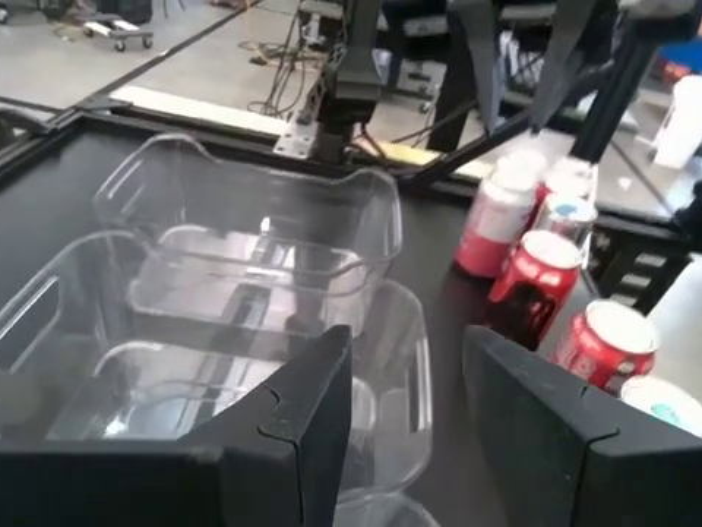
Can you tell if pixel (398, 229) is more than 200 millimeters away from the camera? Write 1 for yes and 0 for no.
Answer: 1
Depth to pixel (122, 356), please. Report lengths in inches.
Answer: 15.3 inches
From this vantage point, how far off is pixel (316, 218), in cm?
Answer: 56.4 centimeters
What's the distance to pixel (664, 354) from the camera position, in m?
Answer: 1.710 meters
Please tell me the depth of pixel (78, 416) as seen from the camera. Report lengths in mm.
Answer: 341 millimeters
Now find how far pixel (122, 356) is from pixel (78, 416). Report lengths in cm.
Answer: 5.9 centimeters
